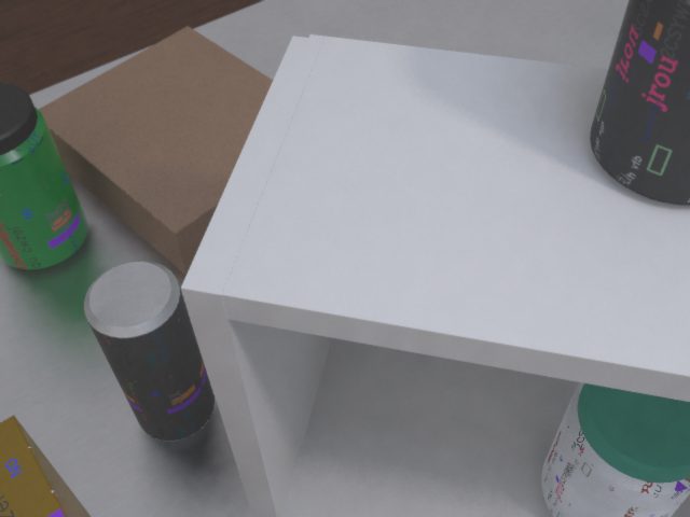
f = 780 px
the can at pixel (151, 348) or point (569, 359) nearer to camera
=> Looks like point (569, 359).
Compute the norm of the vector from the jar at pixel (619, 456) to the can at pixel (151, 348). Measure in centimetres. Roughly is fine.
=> Estimated: 25 centimeters.
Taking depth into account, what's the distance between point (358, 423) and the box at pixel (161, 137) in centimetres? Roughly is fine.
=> The distance is about 29 centimeters.
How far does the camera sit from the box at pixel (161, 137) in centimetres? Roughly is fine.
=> That's 63 centimeters.
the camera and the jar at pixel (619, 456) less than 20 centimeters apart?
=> No.
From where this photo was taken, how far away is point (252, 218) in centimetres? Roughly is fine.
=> Close to 31 centimeters.
